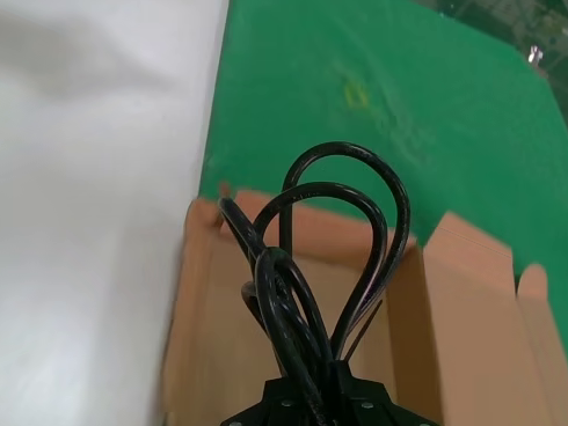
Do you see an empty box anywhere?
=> yes
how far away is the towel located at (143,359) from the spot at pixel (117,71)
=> can't see any towel
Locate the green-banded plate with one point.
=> no green-banded plate visible
